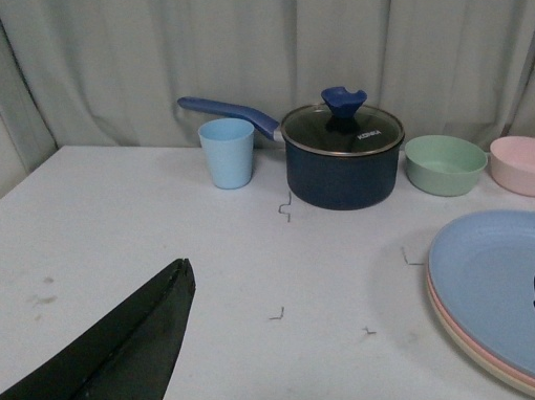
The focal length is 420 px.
Q: State whether the blue plate at (487, 254) appears left or right of the gripper.
A: I'd say right.
Q: remaining end effector advance to the blue plate at (487, 254)? No need to be exact.
A: About 29 centimetres along the axis.
